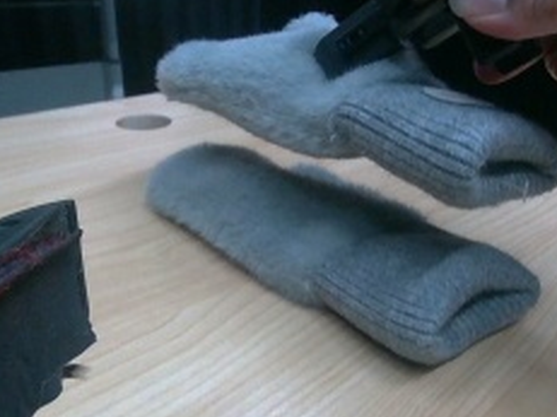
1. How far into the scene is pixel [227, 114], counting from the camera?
Maybe 0.271 m.
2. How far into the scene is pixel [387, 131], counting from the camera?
Maybe 0.198 m.
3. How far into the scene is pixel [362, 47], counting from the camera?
Maybe 0.226 m.
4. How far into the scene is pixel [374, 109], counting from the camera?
Maybe 0.205 m.
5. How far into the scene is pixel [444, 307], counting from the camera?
Maybe 0.192 m.
